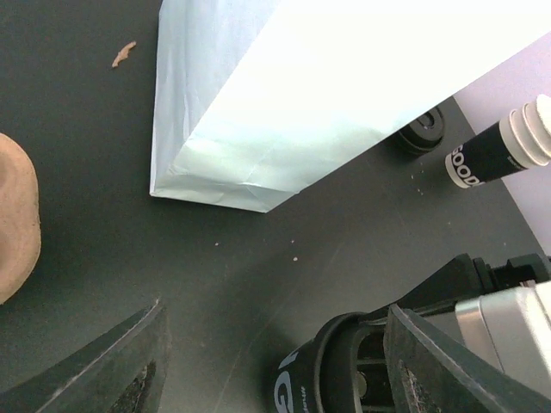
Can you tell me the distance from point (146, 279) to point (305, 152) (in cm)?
14.9

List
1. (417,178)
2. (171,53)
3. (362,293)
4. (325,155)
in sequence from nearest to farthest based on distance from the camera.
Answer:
(325,155), (171,53), (362,293), (417,178)

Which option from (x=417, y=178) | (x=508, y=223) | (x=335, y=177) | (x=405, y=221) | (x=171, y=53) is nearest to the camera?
(x=171, y=53)

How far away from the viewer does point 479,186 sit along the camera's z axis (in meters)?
0.56

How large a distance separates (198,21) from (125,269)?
17.8 cm

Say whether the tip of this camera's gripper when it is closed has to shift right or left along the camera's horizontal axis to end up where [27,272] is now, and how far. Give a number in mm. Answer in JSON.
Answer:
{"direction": "left", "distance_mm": 128}

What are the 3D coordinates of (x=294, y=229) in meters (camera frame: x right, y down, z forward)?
(0.018, 0.020, 0.337)

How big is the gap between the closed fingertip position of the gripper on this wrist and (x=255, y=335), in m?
0.20

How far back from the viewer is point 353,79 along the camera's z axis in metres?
0.17

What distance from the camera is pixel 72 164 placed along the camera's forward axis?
0.833 ft

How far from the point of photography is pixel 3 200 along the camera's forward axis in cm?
16.9

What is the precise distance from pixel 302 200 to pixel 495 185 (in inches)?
17.16

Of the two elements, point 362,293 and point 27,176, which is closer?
point 27,176

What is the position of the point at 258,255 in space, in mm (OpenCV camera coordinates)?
(-16, 42, 307)

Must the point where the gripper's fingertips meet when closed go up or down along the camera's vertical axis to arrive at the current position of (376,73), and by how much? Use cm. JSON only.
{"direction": "up", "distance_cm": 10.0}

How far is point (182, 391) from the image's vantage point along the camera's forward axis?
0.777 feet

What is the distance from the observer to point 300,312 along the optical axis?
1.006 ft

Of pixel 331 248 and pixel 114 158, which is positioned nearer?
pixel 114 158

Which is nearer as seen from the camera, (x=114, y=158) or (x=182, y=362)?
(x=182, y=362)

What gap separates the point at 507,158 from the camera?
0.45 m

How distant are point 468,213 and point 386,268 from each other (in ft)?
0.74

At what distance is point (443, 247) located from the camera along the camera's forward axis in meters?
0.45

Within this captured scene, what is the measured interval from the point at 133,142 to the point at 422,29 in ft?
0.76

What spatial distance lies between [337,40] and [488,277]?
0.469 feet

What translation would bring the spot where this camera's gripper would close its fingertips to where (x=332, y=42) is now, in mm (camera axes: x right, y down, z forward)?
(24, -107, 53)

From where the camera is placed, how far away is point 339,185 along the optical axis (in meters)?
0.39

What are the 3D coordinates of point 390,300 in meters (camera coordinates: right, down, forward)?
(0.124, 0.100, 0.367)
